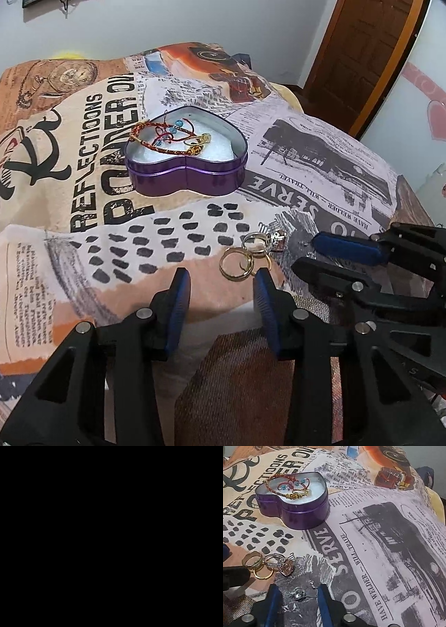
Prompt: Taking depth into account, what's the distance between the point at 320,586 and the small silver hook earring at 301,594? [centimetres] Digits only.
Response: 2

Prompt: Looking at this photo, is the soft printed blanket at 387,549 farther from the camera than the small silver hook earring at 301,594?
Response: Yes

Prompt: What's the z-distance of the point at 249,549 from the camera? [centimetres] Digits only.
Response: 15

